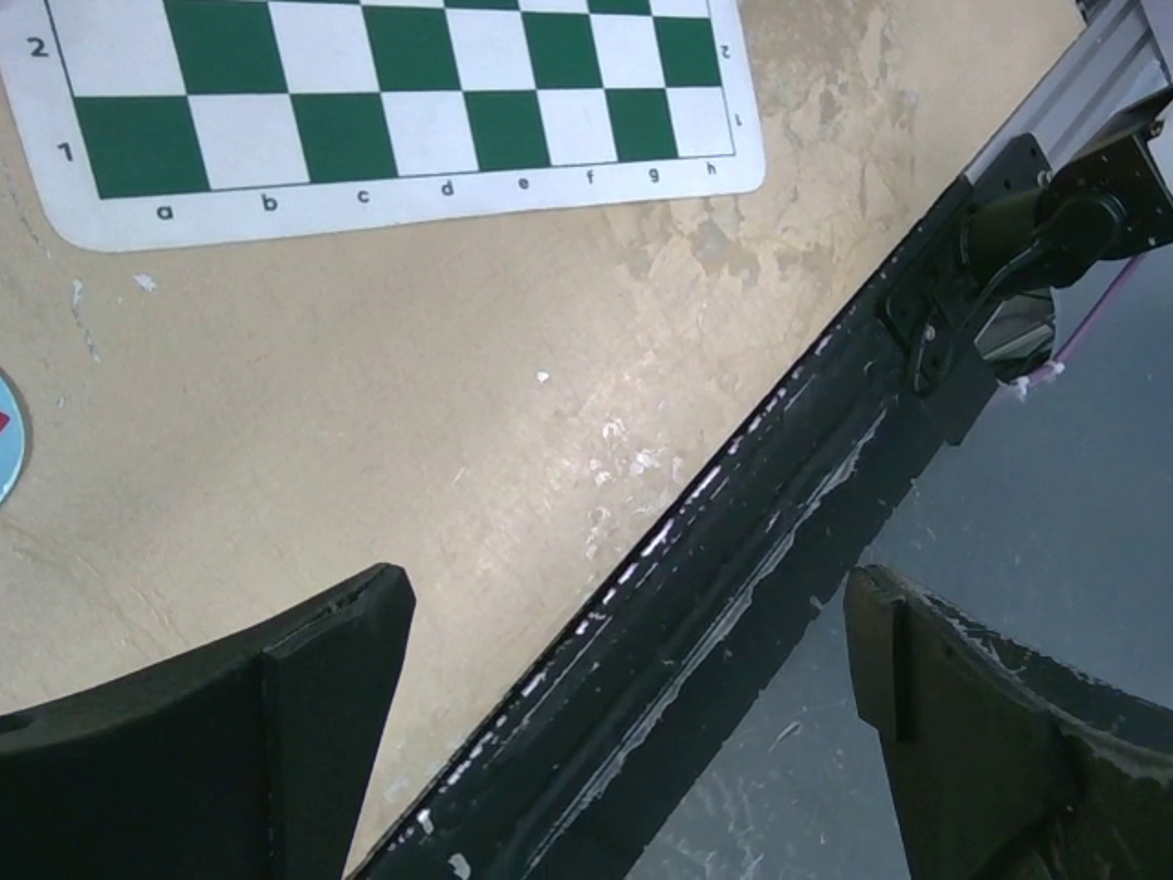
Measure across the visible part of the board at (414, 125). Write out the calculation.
Real size ≈ 33.3 cm
Endpoints: (19, 125), (757, 125)
Apparent size = 757 - 19 = 738 px
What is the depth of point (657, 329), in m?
0.42
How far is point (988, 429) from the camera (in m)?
0.54
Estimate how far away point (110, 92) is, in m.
0.29
